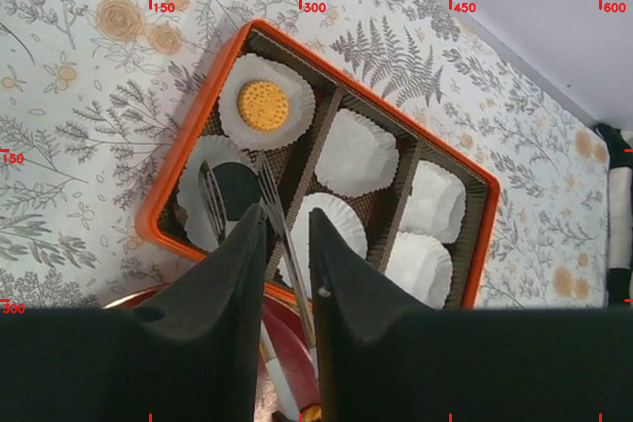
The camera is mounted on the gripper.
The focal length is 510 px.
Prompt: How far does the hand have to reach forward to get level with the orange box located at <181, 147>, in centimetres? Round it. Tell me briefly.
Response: Still 17 cm.

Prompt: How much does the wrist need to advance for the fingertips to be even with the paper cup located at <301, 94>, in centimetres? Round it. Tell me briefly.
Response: 27 cm forward.

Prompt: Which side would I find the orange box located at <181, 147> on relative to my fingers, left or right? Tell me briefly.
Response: Going by the photo, left.

